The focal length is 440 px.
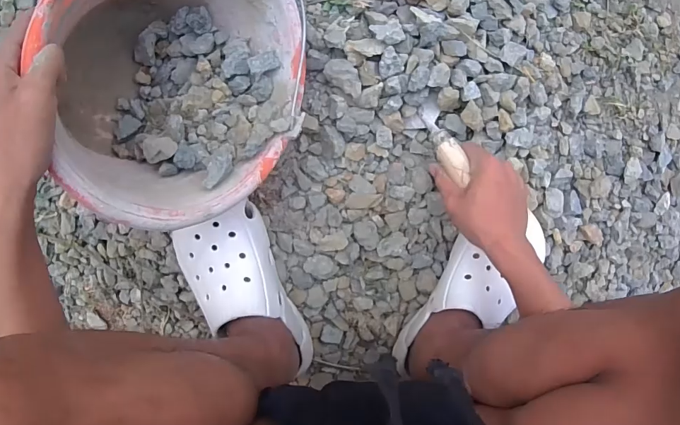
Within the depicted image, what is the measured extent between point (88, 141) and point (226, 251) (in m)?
0.193

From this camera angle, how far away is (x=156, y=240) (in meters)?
0.514

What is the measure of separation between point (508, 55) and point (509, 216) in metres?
0.191

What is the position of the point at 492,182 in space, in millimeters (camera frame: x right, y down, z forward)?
(152, -31, 415)

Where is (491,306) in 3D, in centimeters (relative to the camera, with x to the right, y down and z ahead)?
(16.9, 10.6, 45.9)

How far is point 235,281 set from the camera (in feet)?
1.497

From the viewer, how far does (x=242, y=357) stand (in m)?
0.357

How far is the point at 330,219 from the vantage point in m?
0.518

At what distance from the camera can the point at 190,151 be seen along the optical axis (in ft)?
1.235

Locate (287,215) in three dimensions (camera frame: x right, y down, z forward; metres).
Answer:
(-0.063, 0.004, 0.520)

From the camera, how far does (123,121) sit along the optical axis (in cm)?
40.5

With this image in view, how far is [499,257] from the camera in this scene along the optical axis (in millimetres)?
394

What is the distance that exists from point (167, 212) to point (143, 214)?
0.022 m

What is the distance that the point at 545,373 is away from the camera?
18.6 cm

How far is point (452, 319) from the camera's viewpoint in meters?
0.455
